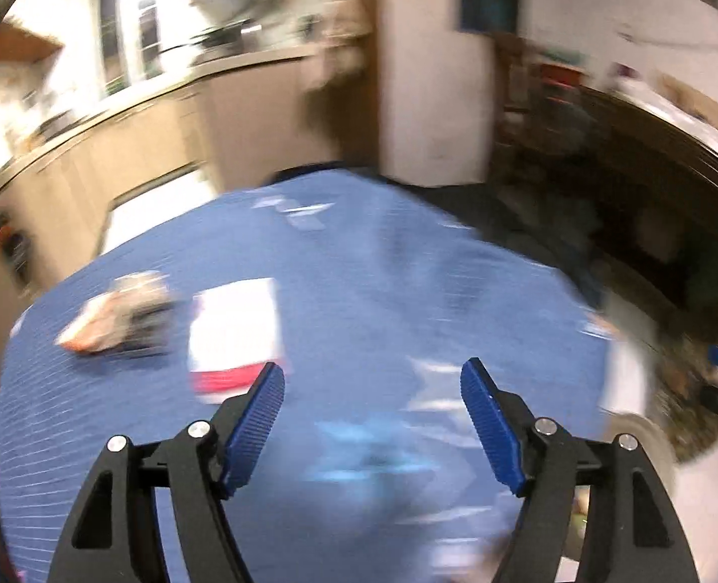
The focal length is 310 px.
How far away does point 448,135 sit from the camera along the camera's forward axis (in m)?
1.21

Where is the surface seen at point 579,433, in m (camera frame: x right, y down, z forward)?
(0.229, 0.150, 0.237)

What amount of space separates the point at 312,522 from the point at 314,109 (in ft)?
4.27

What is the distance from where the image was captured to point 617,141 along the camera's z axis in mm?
686

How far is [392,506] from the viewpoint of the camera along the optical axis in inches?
6.36

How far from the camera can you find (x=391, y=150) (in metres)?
1.08

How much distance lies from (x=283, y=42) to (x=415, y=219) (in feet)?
4.99

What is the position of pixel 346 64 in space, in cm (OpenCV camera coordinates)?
(-5.3, -76.0, 82.9)

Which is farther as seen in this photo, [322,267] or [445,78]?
[445,78]

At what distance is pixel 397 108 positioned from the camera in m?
0.98

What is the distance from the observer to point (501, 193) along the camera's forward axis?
5.110 feet

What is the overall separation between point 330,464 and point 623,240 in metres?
1.41

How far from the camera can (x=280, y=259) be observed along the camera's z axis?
1.142ft

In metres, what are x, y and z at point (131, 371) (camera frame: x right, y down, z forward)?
(-0.225, 0.078, 0.235)

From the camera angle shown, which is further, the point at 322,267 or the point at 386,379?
the point at 322,267

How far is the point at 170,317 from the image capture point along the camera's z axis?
28.6 cm

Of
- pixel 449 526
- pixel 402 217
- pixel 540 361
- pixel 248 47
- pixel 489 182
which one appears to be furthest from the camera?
pixel 489 182

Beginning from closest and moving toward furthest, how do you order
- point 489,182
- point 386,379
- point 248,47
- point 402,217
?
point 386,379, point 402,217, point 248,47, point 489,182

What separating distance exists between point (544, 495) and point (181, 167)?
277.1 cm

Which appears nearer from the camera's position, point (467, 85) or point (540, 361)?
point (540, 361)

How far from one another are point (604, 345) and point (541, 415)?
15.3 centimetres

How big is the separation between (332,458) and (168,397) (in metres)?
0.15

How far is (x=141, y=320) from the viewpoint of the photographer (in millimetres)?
255
